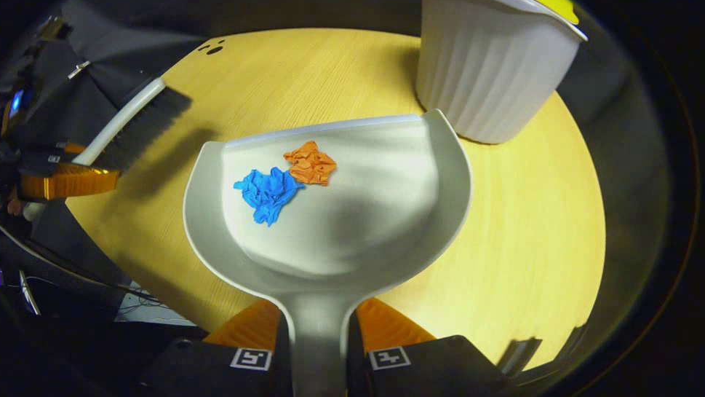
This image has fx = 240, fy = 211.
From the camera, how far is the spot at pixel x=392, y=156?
The spot at pixel x=392, y=156 sits about 17.4cm away.
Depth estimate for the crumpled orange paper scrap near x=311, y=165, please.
The depth is 18.0cm.
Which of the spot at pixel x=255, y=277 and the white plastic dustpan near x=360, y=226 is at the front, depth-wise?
The spot at pixel x=255, y=277, it seems.
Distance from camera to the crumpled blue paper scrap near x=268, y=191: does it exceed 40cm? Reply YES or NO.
NO.
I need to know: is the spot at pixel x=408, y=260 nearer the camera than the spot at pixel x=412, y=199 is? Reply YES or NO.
YES.
